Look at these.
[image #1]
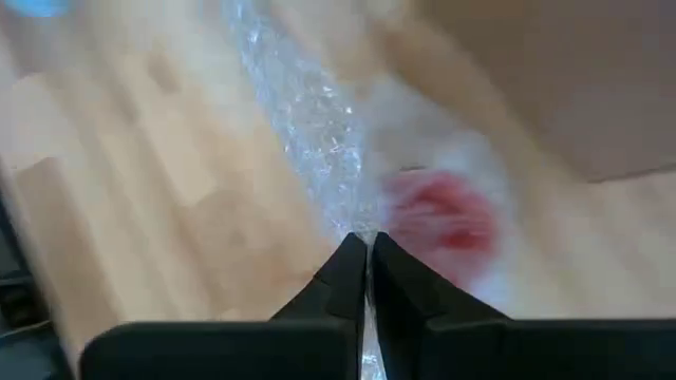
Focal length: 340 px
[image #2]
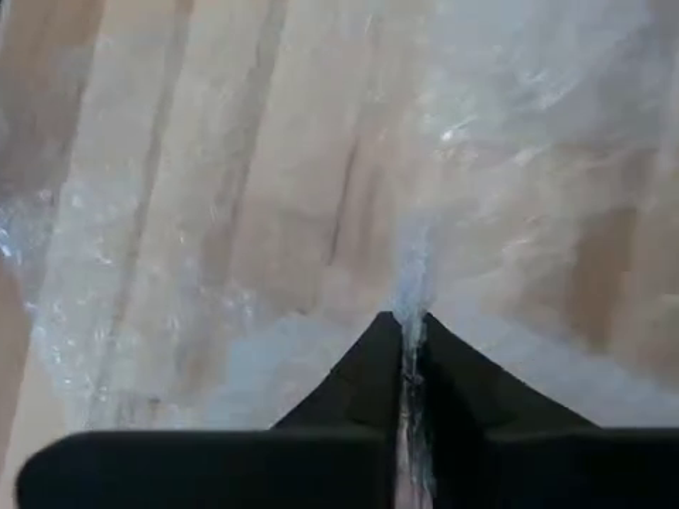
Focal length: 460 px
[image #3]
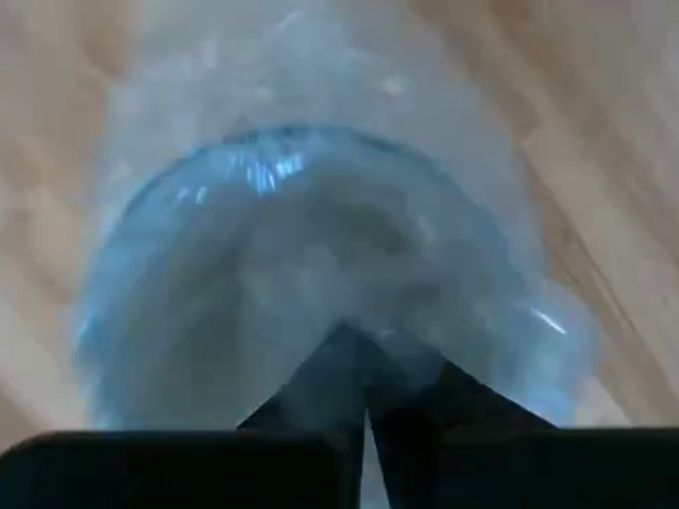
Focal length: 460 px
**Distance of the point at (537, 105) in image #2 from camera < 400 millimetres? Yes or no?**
Yes.

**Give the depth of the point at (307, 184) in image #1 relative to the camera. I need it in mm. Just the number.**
326

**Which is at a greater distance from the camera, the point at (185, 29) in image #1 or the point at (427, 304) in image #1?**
point at (185, 29) in image #1

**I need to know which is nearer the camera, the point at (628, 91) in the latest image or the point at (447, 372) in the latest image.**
point at (447, 372) in the latest image

